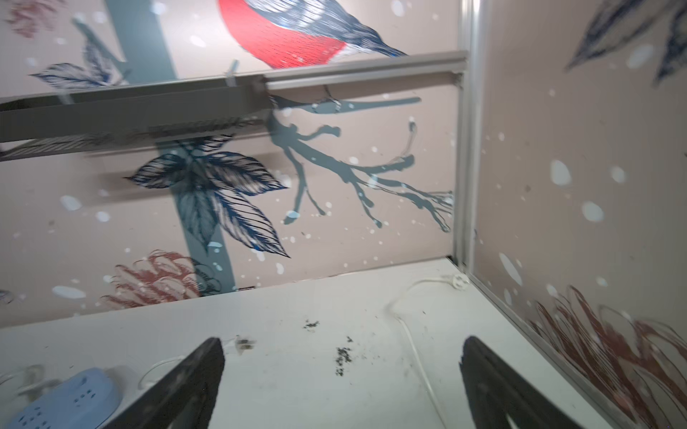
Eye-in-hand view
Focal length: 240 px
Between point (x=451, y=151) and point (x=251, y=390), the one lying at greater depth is point (x=451, y=151).
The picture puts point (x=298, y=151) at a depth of 53 cm.
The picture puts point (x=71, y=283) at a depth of 55 cm.
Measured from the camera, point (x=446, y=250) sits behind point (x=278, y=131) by 11 cm.
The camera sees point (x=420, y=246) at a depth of 62 cm.
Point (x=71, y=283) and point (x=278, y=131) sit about 58 cm from each other.
